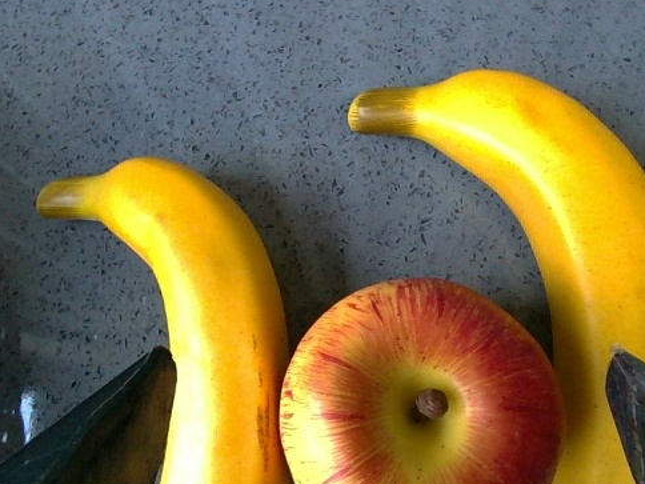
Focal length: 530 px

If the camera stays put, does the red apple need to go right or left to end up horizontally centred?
left
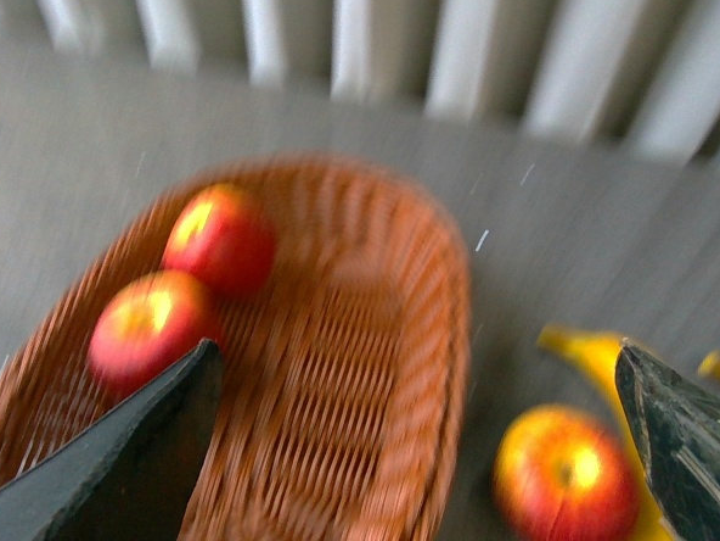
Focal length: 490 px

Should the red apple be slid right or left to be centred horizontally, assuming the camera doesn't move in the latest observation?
right
